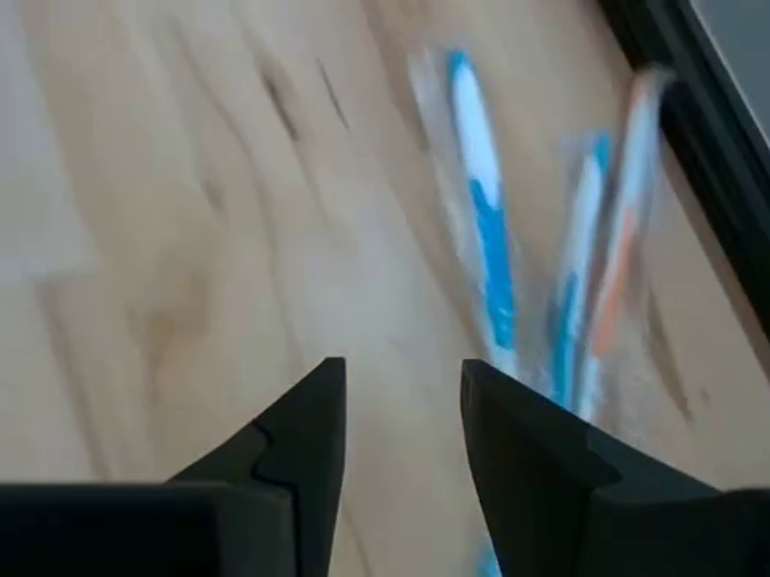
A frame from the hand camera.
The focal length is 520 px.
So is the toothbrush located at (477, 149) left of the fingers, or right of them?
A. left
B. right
B
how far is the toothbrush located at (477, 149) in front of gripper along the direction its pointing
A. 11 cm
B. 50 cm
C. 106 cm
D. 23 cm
A
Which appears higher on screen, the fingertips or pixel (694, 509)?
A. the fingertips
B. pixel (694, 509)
A
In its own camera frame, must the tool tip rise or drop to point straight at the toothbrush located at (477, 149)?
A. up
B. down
A
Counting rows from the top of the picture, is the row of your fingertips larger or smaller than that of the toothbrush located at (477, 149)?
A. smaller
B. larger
B
